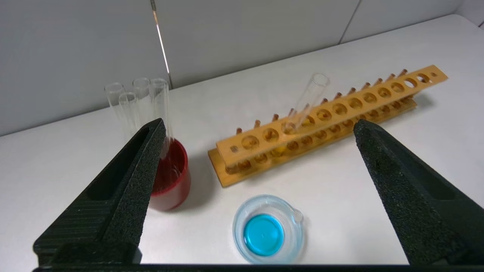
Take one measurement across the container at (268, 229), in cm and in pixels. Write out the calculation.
Actual size ≈ 10.2 cm
Opposite edges: (233, 229), (303, 229)
Size in the image = 303 - 233 = 70 px
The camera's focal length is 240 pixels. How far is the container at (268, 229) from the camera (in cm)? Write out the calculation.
Depth = focal length * actual size / size in the image = 240 * 10.2 / 70 = 35.0 cm
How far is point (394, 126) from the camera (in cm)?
46.0
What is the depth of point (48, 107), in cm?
39.8
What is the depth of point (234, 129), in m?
0.436
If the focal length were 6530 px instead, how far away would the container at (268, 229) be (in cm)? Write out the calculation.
Depth = focal length * actual size / size in the image = 6530 * 10.2 / 70 = 951.5 cm
